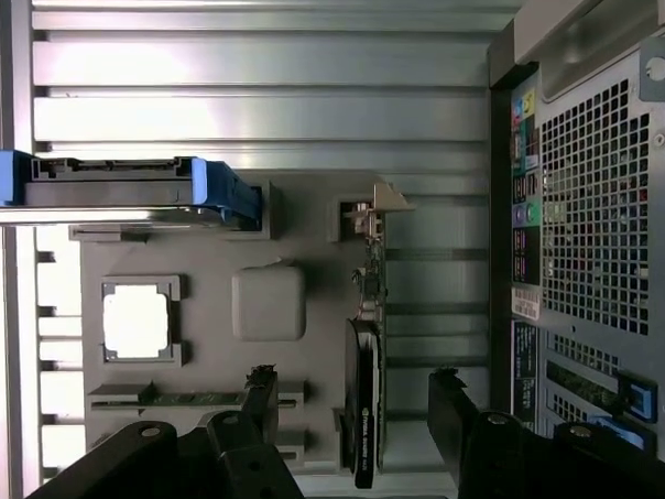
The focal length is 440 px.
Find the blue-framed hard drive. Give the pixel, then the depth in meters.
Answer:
(110, 188), 0.157 meters

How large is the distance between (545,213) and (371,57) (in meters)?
0.162

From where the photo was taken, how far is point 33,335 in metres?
0.310

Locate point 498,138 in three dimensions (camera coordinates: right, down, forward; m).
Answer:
(0.113, -0.076, 0.297)

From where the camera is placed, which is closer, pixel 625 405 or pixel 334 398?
pixel 625 405

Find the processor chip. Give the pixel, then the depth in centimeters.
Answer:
(135,319), 28.9 centimeters

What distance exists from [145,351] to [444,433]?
9.02 inches

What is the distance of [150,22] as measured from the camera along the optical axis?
310 millimetres

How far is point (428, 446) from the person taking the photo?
315mm

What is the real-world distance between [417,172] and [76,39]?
26.5 centimetres

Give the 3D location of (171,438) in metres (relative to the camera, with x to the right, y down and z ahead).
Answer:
(-0.035, 0.042, 0.094)

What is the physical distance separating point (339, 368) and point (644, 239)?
0.201m

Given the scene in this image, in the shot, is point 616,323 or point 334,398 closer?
point 616,323

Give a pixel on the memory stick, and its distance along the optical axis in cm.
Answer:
(187, 399), 29.3 cm

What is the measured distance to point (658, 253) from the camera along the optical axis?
169 millimetres

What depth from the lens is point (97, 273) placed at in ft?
0.993

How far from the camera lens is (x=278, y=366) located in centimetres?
30.7

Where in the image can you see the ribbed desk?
[252, 95]

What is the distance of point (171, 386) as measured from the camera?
304 millimetres

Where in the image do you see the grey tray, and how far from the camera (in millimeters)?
(308, 259), 308 millimeters

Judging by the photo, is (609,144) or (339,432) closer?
(609,144)

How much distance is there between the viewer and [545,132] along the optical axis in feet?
0.831
